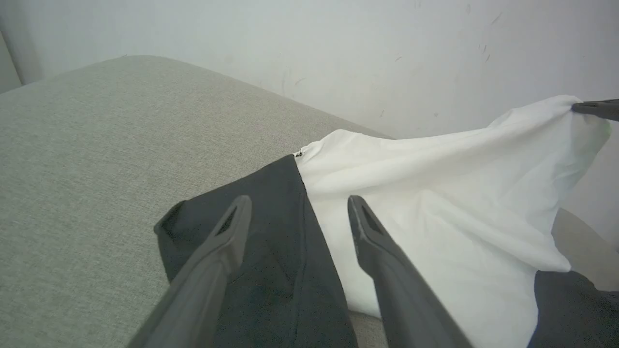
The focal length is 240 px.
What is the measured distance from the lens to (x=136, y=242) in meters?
0.17

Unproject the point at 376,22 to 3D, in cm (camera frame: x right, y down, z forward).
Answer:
(14.7, -30.7, 48.8)

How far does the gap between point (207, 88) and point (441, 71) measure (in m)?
0.49

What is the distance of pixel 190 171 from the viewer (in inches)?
8.84

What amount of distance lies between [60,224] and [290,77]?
513 mm

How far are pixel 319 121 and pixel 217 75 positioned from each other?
21.6 centimetres

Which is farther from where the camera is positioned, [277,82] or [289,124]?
[277,82]

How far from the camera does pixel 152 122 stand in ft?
0.87

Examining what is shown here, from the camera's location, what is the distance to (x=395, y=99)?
0.58 meters

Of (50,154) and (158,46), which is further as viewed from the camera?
(158,46)

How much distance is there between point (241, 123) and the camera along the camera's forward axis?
315 millimetres

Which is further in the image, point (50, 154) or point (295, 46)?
point (295, 46)

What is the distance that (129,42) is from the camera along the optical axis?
584 mm

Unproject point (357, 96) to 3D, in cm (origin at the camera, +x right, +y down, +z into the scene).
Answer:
(12.5, -17.9, 58.7)

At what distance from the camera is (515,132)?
10.62 inches

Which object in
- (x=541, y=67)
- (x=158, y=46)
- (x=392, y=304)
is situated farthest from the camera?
(x=158, y=46)

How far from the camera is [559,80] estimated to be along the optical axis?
0.50 m

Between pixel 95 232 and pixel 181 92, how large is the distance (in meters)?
0.24

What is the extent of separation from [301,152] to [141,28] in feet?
1.89

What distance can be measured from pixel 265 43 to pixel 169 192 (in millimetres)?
460

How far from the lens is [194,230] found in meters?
0.18

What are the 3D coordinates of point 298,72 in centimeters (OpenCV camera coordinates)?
(-1.9, -23.3, 57.0)

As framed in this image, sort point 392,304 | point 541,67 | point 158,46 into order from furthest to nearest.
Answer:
point 158,46, point 541,67, point 392,304
